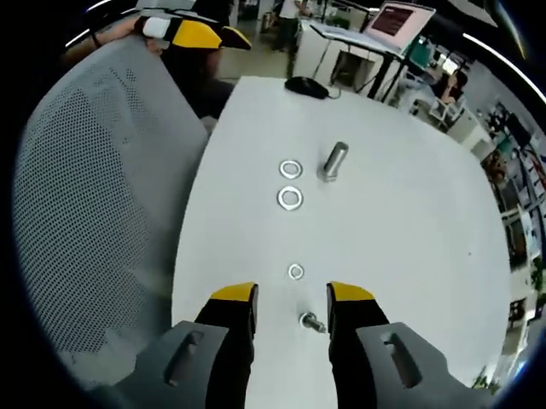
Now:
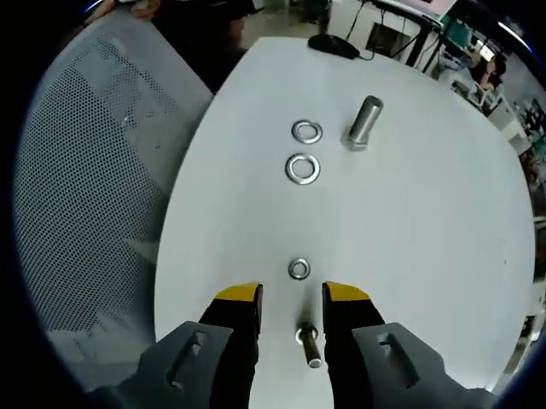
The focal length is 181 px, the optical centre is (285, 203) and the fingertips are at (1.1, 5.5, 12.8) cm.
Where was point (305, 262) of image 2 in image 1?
[299, 267]
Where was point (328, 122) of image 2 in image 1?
[306, 159]
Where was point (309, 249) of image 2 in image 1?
[300, 257]
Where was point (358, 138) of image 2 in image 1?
[330, 172]
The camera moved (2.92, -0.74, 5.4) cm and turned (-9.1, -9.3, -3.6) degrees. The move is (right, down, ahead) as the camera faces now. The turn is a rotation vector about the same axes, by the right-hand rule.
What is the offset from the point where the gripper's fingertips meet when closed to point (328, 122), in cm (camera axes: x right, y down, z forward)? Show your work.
In image 1: (306, 159)
Lens distortion: too large to triangulate
Estimated depth: about 20.3 cm
Right of the camera: about 5.4 cm
Down from the camera: about -10.1 cm
From the fingertips = (right, down, depth) - fingertips = (5.4, -10.1, 20.3) - (1.1, 5.5, 12.8) = (4.3, -15.6, 7.5) cm
Between the fingers? no
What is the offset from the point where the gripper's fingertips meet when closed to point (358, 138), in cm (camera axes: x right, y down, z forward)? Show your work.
In image 1: (330, 172)
Lens distortion: too large to triangulate
Estimated depth: about 17.5 cm
Right of the camera: about 8.0 cm
Down from the camera: about -7.1 cm
From the fingertips = (right, down, depth) - fingertips = (8.0, -7.1, 17.5) - (1.1, 5.5, 12.8) = (6.9, -12.6, 4.7) cm
Between the fingers? no
